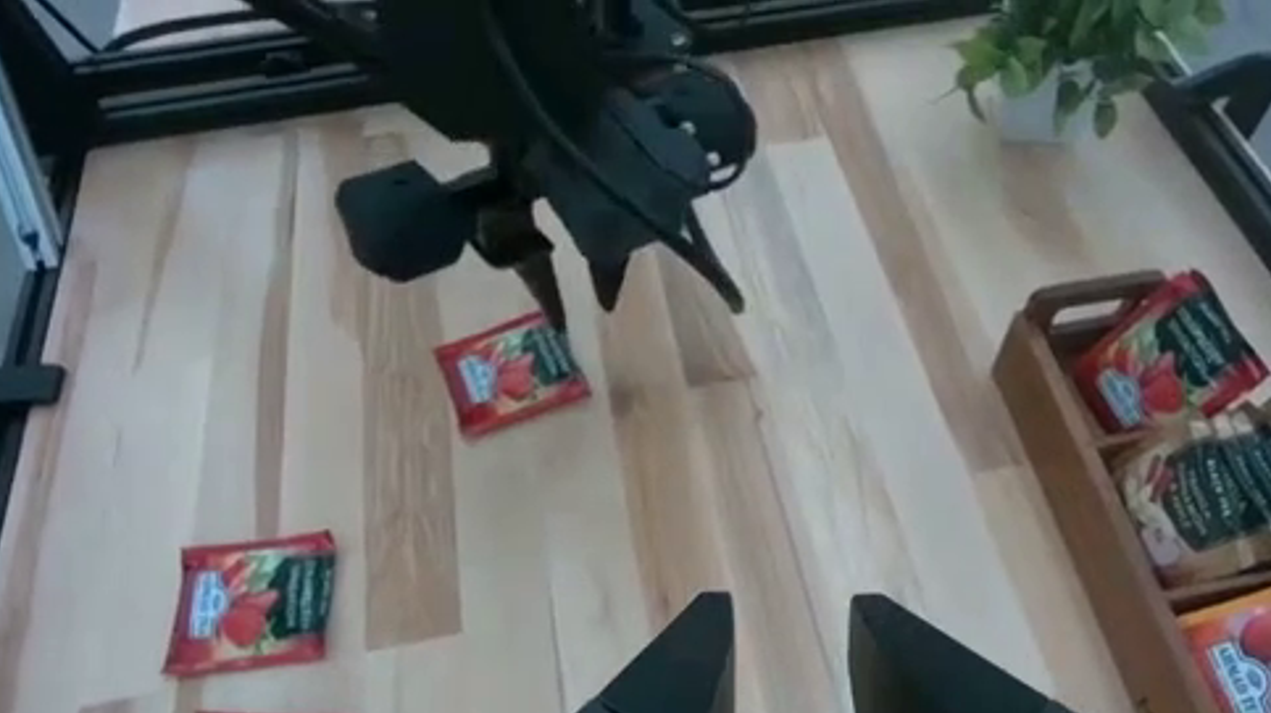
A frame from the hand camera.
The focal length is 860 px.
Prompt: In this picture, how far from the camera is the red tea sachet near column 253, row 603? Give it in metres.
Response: Roughly 0.408 m.

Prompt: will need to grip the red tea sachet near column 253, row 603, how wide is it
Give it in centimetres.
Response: 7.4 cm, roughly.

